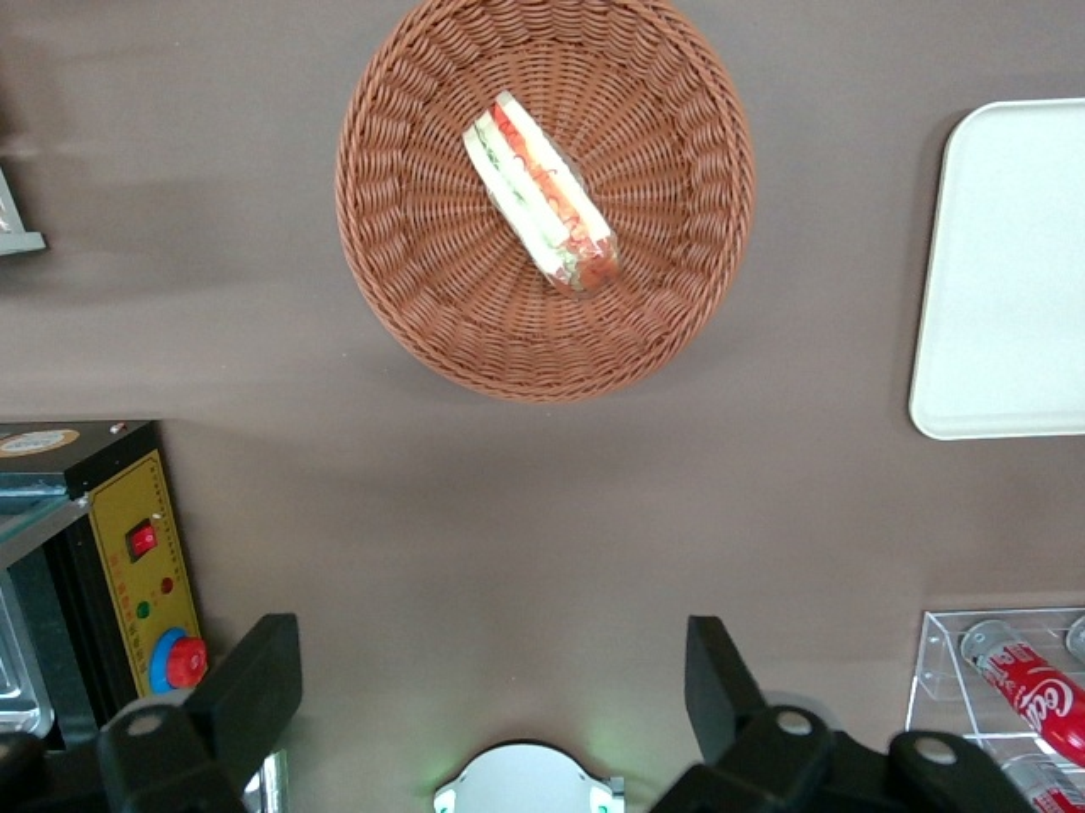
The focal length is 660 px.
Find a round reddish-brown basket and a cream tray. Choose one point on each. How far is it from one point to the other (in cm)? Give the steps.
Round reddish-brown basket: pixel (406, 287), depth ≈ 50.6 cm
Cream tray: pixel (1016, 270), depth ≈ 52.2 cm
Gap across the image ≈ 48.4 cm
Depth gap = 52.2 − 50.6 = 1.6 cm
Straight-line distance = √(gap across the image² + depth gap²) = √(48.4² + 1.6²) = 48.4 cm
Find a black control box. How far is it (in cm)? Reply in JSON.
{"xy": [144, 566], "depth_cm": 54.0}
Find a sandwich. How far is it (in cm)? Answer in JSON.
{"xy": [543, 190], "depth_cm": 41.8}
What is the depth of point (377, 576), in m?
0.62
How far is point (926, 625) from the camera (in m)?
0.63
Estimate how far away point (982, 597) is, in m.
0.62
